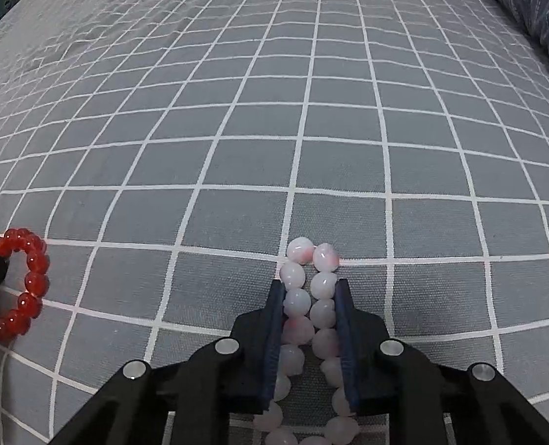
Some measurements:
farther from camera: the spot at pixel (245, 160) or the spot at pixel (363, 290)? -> spot at pixel (245, 160)
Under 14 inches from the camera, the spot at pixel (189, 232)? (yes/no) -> Yes
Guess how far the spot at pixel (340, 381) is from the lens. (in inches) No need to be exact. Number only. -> 4
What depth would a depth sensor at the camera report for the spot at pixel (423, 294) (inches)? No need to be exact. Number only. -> 5
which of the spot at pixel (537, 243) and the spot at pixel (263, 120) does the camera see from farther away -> spot at pixel (263, 120)
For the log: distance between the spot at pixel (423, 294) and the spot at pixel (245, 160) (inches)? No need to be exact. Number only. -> 5
